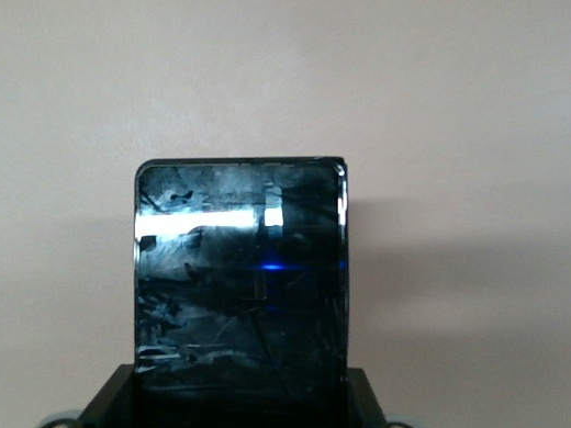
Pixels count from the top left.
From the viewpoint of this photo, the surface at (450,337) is 25.2 centimeters away.
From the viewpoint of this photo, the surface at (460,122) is 24.7 centimeters away.
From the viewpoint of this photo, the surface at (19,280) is 26.2 centimeters away.
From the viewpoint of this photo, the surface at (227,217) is 14.5 centimeters away.
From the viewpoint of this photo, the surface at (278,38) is 24.9 centimeters away.
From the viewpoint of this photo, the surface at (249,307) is 14.2 centimeters away.
